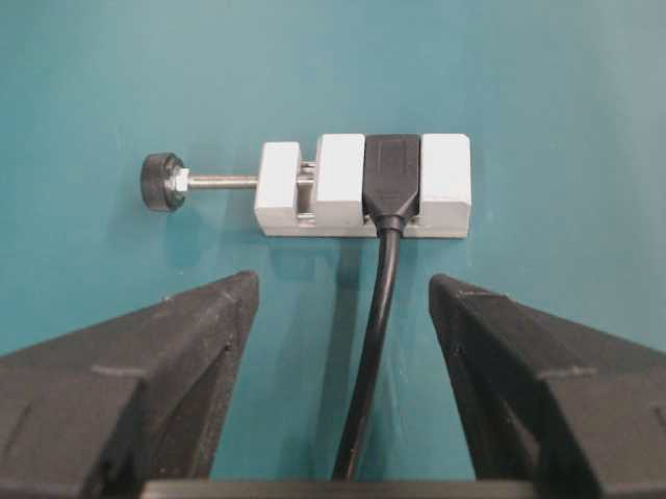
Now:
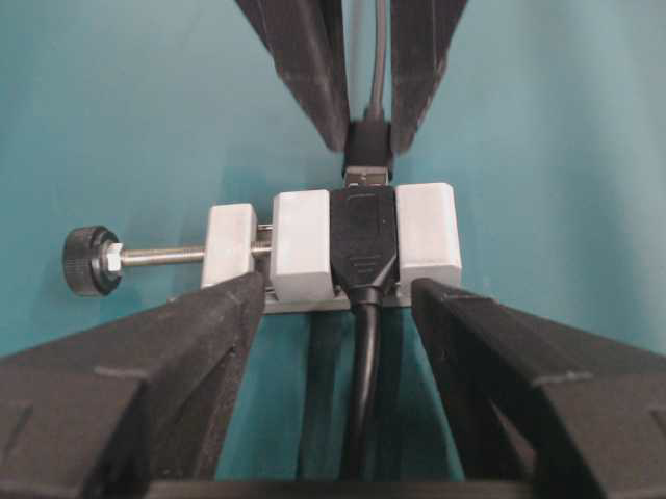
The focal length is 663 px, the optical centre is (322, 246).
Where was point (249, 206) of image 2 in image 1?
[296, 144]
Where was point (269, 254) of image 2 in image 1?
[311, 185]
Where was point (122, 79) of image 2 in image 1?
[182, 29]
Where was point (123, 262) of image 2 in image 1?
[189, 184]
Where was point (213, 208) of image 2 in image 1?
[266, 144]
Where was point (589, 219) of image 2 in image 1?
[584, 168]
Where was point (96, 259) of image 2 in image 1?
[168, 180]
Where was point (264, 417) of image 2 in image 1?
[302, 316]
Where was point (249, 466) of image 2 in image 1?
[289, 353]
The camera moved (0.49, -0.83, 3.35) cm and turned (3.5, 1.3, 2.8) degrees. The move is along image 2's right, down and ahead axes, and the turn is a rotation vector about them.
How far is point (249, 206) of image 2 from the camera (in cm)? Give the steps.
Match in image 1: (296, 144)
Lens distortion: small
With the camera's turn undone = (296, 144) rotated by (-3.5, -1.3, -2.8) degrees = (277, 187)
Parallax in x = 277 - 249 = 28 px
Pixels from centre = 277 - 322 = -45 px
Depth = (focal length * move right - pixels from centre * move ahead) / parallax = (663 * 0.49 - (-45) * 3.35) / 28 = (324.87 - (-150.75)) / 28 = 475.62 / 28 = 17.0 cm
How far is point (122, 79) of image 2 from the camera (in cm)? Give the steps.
Match in image 1: (182, 29)
Lens distortion: small
With the camera's turn undone = (182, 29) rotated by (-3.5, -1.3, -2.8) degrees = (159, 79)
Parallax in x = 159 - 122 = 37 px
Pixels from centre = 159 - 322 = -163 px
Depth = (focal length * move right - pixels from centre * move ahead) / parallax = (663 * 0.49 - (-163) * 3.35) / 37 = (324.87 - (-546.05)) / 37 = 870.92 / 37 = 23.5 cm
